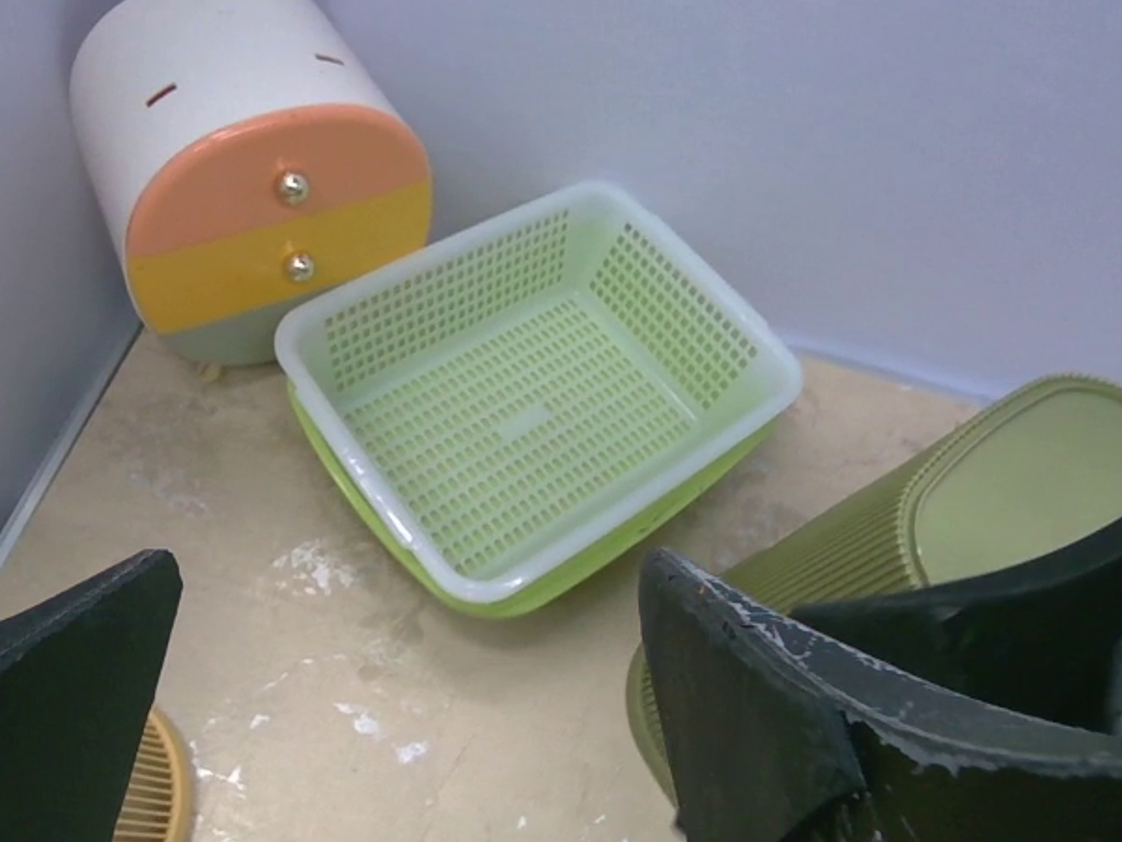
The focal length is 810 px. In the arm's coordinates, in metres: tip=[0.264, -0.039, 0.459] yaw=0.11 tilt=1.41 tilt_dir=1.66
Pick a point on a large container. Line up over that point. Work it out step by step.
Large container: pixel (256, 163)
Spot straight below the gripper: (353, 834)
Offset right in the picture ≈ -0.088 m
Offset up in the picture ≈ 0.348 m
Picture right, in the arm's axes = (cos(yaw), sin(yaw)) = (cos(0.11), sin(0.11)) = (0.994, 0.110)
Picture up, in the arm's axes = (-sin(yaw), cos(yaw)) = (-0.110, 0.994)
Move = offset right × picture right + offset up × picture up = -0.088 × (0.994, 0.110) + 0.348 × (-0.110, 0.994) = (-0.126, 0.336) m
Goal = tip + move = (0.264, -0.039) + (-0.126, 0.336) = (0.138, 0.297) m
Length of the move = √((-0.126)² + 0.336²) = 0.359 m
Lined up already (within 0.02 m)? 0.359 ≥ 0.02, so no
